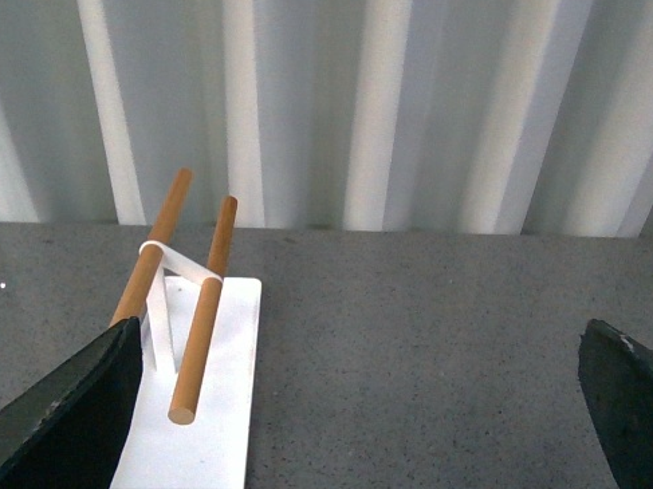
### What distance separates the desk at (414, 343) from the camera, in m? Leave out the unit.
0.517

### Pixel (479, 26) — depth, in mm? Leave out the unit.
572

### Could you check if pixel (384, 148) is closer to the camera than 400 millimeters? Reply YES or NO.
NO

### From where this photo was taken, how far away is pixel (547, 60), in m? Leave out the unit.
0.560

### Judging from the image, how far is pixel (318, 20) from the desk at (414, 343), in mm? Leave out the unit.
349

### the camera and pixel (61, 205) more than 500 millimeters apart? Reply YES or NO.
YES

